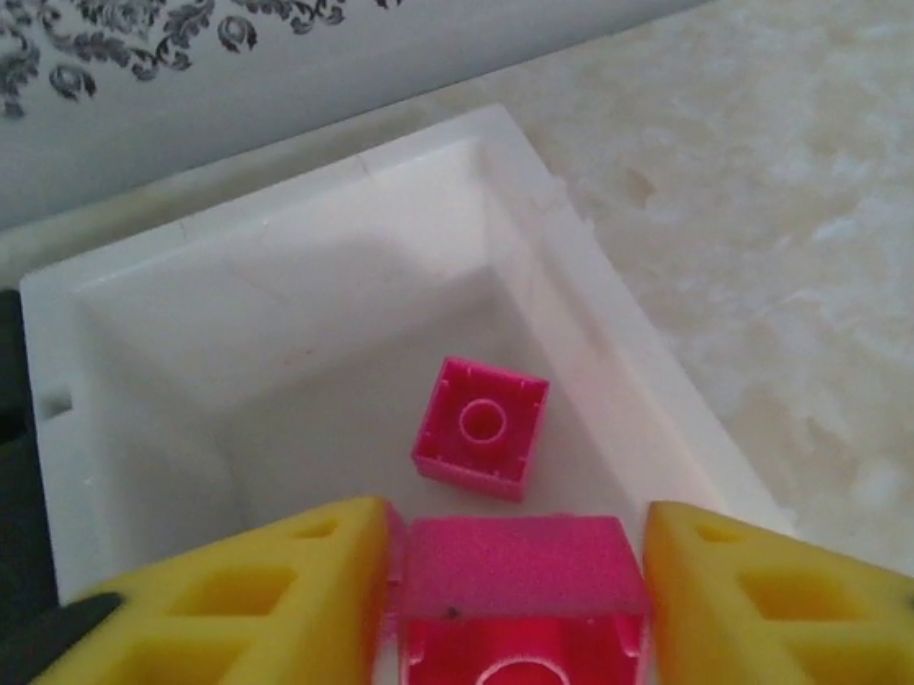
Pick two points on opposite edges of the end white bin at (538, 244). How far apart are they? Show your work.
Actual size ≈ 12.6 cm
Opposite edges: (34, 405), (647, 320)
Size in pixels = √((647 − 34)² + (405 − 320)²) = 619 px
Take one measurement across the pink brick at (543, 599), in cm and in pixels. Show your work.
Actual size ≈ 3.0 cm
Opposite edges: (403, 599), (648, 599)
Size in pixels = 648 − 403 = 245 px
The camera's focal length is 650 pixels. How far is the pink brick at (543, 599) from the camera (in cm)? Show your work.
Distance from the camera = focal length × actual size / size in pixels = 650 × 3.0 / 245 = 8.0 cm
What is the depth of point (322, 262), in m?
0.17
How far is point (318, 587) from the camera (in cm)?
6.6
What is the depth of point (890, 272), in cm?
22.9
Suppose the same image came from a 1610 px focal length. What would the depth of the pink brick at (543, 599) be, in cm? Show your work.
Distance from the camera = focal length × actual size / size in pixels = 1610 × 3.0 / 245 = 19.7 cm
